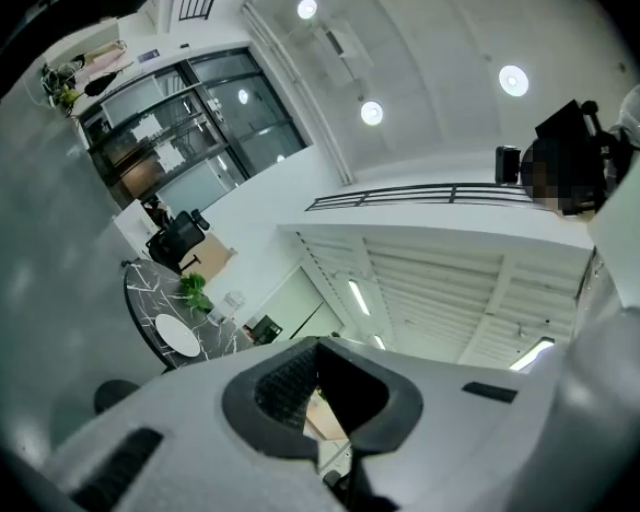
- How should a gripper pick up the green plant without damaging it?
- Grip its base gently, avoiding the leaves.
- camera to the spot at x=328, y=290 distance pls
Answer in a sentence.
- In this image, the depth of the spot at x=328, y=290 is roughly 5.04 metres.
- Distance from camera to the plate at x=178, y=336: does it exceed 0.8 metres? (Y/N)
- N
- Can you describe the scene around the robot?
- This is a bright indoor space with white walls, ceiling lights, a large dark-framed window and a black railing. A round table with a marbled top holds a green plant and a white round item. The gripper is in the foreground and the view is tilted and strongly curved by the lens.
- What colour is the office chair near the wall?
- The office chair is black.
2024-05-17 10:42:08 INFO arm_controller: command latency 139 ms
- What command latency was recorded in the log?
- The recorded command latency was 139 ms.
